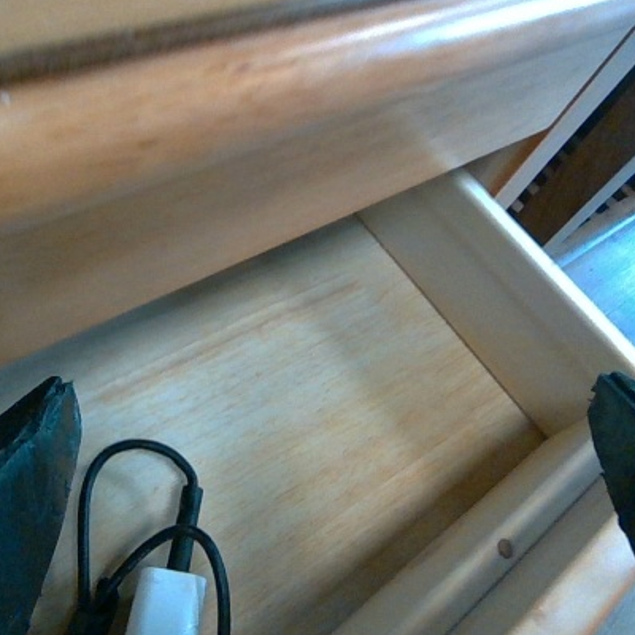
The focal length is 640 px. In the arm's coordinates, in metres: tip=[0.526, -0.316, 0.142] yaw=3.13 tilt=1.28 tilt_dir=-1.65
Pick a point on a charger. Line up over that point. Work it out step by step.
Charger: at (161, 610)
Going straight down, the gripper lands at: (193, 626)
Error right in the picture ≈ -0.011 m
Error up in the picture ≈ 0.004 m
Picture right, in the arm's axes = (cos(yaw), sin(yaw)) = (cos(3.13), sin(3.13)) = (-1.000, 0.012)
Picture up, in the arm's axes = (-sin(yaw), cos(yaw)) = (-0.012, -1.000)
Move = error right * picture right + error up * picture up = -0.011 * (-1.000, 0.012) + 0.004 * (-0.012, -1.000) = (0.011, -0.004) m
New position = tip + move = (0.526, -0.316) + (0.011, -0.004) = (0.537, -0.320) m
Distance to move = sqrt(0.011^2 + (-0.004)^2) = 0.012 m
Lined up before moving (within 0.02 m)? 0.012 < 0.02, so yes
